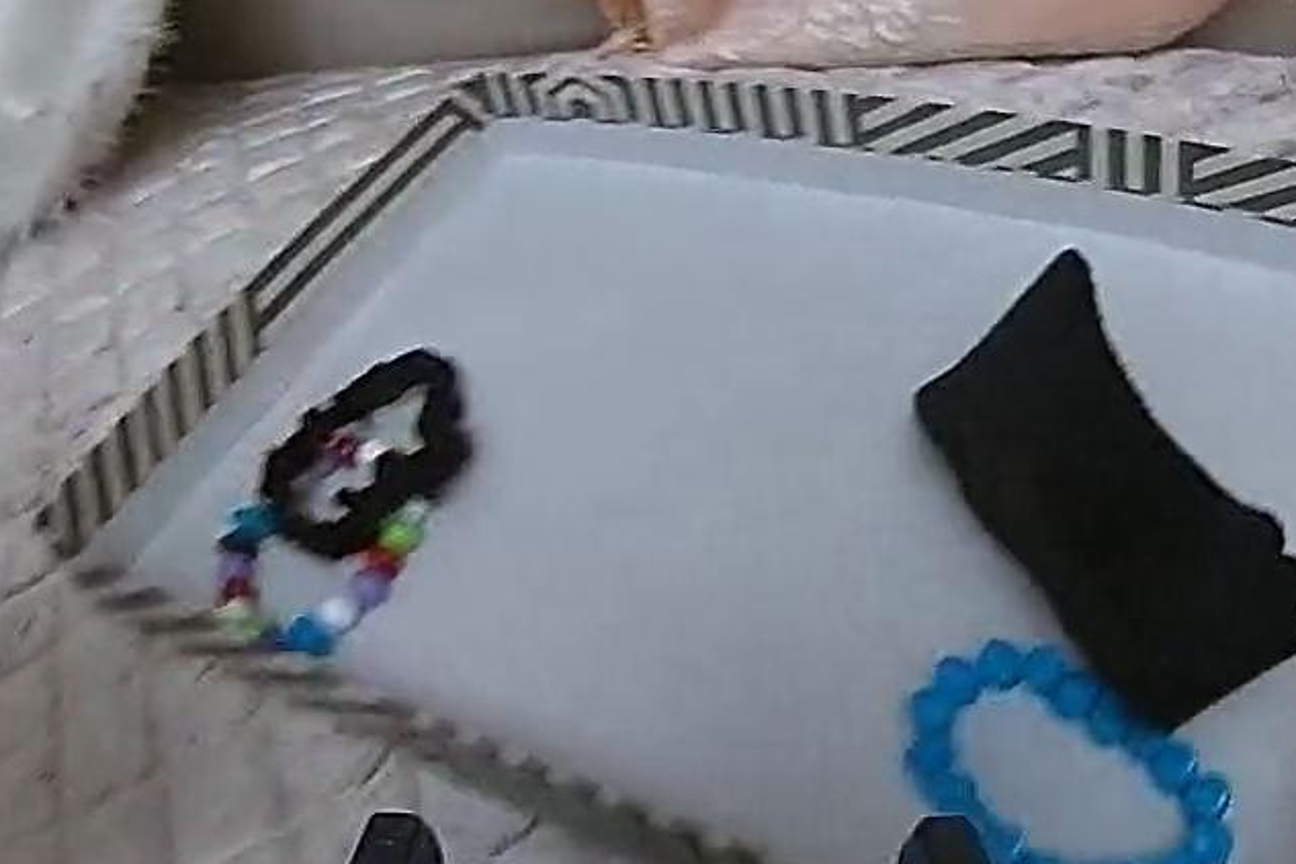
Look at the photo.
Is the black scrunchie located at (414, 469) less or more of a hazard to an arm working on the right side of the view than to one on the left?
Less.
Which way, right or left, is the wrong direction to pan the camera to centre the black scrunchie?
Right.
